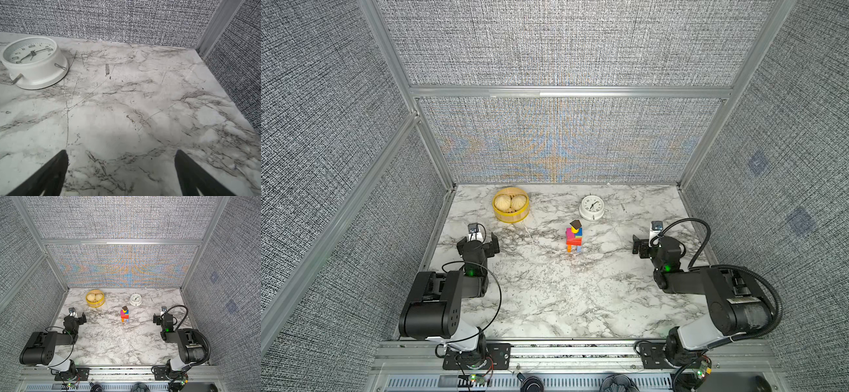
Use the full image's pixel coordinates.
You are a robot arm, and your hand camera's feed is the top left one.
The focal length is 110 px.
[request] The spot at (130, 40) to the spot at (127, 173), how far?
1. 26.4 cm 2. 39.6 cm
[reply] 2. 39.6 cm
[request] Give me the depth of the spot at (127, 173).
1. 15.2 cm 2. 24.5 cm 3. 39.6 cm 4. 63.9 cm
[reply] 1. 15.2 cm
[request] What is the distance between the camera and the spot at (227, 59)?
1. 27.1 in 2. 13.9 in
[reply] 2. 13.9 in
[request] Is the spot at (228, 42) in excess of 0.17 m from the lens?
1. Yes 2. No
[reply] 1. Yes
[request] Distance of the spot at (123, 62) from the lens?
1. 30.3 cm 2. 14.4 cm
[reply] 1. 30.3 cm
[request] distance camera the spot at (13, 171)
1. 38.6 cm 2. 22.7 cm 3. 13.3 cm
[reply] 3. 13.3 cm
